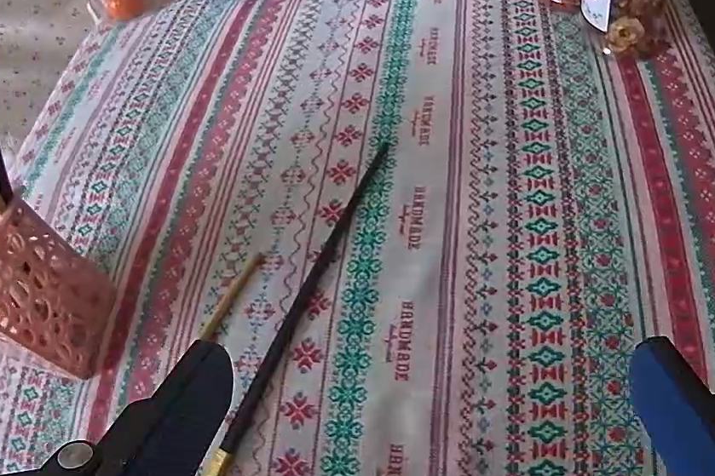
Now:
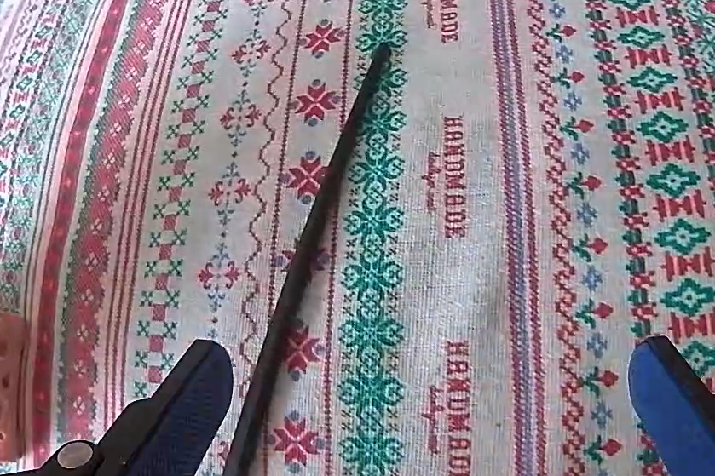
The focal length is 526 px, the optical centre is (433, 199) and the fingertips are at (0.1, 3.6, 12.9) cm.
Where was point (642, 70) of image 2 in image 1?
[533, 167]
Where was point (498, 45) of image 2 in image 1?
[451, 150]
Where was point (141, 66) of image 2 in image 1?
[225, 136]
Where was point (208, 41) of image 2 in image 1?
[274, 127]
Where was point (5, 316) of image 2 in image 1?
[100, 280]
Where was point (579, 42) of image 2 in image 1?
[498, 149]
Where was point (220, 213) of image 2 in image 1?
[275, 228]
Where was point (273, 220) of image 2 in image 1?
[309, 234]
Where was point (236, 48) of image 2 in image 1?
[293, 134]
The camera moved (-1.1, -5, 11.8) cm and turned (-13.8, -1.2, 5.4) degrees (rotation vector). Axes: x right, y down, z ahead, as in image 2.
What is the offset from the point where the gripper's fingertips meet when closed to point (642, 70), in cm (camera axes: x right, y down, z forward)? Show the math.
Match in image 1: (533, 167)
Lens distortion: too large to triangulate
Depth by eye ≈ 15.9 cm
Right of the camera ≈ 6.9 cm
Down from the camera ≈ -4.2 cm
From the fingertips = (right, down, depth) - fingertips = (6.9, -4.2, 15.9) - (0.1, 3.6, 12.9) = (6.8, -7.8, 3.0) cm
Is that point where the fingertips would close? no
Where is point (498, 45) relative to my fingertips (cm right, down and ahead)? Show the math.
Match in image 1: (451, 150)
Lens distortion: small
With the camera's turn undone = (451, 150) rotated by (13.8, 1.2, -5.4) degrees = (452, 15)
Parallax in x = 452 - 498 = -46 px
Pixels from centre = 452 - 433 = 19 px
Depth = (focal length · move right - pixels from centre · move ahead) / parallax = (526 · (-1.1) - 19 · 11.8) / (-46) = (-578.6 - 224.2) / (-46) = -802.8 / (-46) = 17.5 cm
Right of the camera ≈ 2.3 cm
Down from the camera ≈ -5.3 cm
From the fingertips = (right, down, depth) - fingertips = (2.3, -5.3, 17.5) - (0.1, 3.6, 12.9) = (2.2, -8.9, 4.6) cm
Is that point where the fingertips would close? no
